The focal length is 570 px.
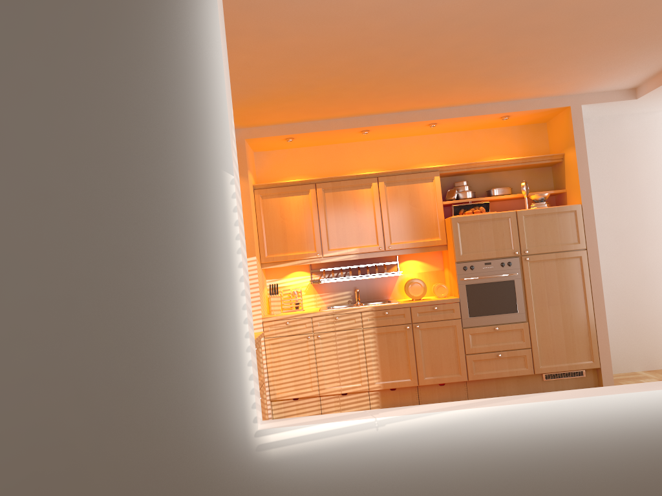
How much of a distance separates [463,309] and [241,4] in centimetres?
336

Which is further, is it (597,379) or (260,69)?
(597,379)

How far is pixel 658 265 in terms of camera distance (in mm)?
5788

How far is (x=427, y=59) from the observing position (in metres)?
3.92

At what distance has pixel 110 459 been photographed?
1.66 meters

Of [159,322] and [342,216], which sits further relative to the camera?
[342,216]

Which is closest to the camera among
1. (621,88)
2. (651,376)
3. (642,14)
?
(642,14)

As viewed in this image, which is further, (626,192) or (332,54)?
(626,192)

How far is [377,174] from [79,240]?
13.4 feet

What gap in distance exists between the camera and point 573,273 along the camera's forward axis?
17.1 ft

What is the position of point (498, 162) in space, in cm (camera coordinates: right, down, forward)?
(161, -82, 551)

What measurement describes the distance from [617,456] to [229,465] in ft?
3.66

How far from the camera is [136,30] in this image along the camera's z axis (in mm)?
1699

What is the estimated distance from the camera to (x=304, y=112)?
195 inches

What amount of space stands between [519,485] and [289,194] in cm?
417

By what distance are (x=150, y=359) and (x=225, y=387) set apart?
232 millimetres

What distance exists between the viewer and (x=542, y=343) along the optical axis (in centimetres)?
518

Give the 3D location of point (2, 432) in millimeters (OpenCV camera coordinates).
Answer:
(-951, 535, 1662)

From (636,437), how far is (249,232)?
399 cm

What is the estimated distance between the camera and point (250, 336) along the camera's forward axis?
1688 mm

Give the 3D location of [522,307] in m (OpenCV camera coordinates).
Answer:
(1.73, 0.54, 5.19)

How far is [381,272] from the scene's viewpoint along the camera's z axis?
5.79 m

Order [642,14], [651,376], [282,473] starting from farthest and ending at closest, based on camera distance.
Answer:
[651,376] > [642,14] > [282,473]
